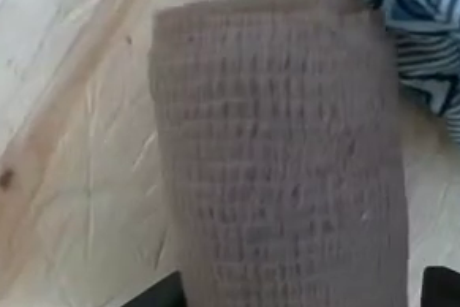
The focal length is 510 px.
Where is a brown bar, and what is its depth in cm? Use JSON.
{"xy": [283, 206], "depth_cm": 8.1}
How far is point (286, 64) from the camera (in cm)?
7.8
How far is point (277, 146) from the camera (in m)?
0.080
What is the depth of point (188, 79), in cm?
8.0
